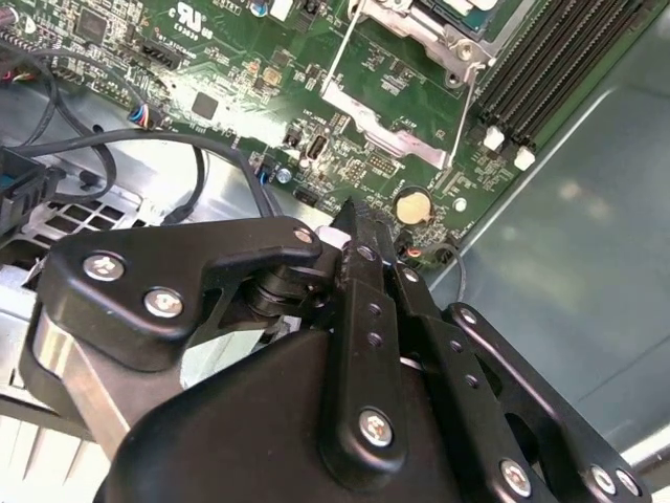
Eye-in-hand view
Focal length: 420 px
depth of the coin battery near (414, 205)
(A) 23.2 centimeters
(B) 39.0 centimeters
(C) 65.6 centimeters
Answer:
(A) 23.2 centimeters
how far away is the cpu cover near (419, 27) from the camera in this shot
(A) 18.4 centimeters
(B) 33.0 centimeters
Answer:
(A) 18.4 centimeters
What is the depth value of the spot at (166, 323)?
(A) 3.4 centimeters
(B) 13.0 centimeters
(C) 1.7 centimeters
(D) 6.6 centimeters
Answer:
(D) 6.6 centimeters
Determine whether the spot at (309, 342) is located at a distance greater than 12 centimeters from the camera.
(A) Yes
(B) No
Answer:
(B) No
